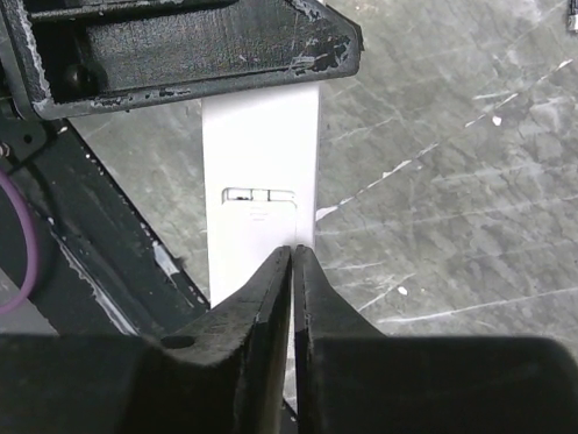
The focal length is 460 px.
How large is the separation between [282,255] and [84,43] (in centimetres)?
7.6

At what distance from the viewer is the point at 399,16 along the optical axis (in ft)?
0.967

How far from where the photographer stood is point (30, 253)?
1.113 feet

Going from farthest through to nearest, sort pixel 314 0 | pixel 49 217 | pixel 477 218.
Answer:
pixel 49 217, pixel 477 218, pixel 314 0

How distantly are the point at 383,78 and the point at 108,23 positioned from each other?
0.226m

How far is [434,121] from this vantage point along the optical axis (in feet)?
1.027

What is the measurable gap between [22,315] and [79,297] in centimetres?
5.4

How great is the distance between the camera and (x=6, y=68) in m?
0.109

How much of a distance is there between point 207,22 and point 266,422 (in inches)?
3.71

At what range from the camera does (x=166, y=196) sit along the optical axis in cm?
34.6

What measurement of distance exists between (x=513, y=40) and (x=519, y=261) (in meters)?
0.159

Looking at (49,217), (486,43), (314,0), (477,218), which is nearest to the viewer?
(314,0)

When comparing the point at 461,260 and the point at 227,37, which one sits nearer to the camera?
the point at 227,37

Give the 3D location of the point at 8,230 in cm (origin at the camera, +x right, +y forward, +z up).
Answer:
(-21.5, 35.9, -1.0)

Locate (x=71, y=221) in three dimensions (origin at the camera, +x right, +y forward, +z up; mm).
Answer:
(-166, 356, -3)

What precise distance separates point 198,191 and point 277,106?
8.67 inches

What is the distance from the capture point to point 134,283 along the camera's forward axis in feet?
1.205

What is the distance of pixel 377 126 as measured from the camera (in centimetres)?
31.7

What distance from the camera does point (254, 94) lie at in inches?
5.16

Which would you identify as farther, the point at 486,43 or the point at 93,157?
the point at 93,157

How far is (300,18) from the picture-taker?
115 millimetres

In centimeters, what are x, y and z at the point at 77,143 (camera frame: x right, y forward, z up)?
(-15.5, 33.8, 5.4)
